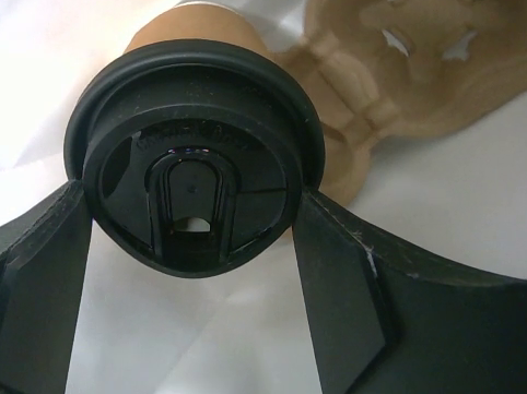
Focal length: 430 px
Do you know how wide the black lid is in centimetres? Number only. 7.9
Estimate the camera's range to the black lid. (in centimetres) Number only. 13.1
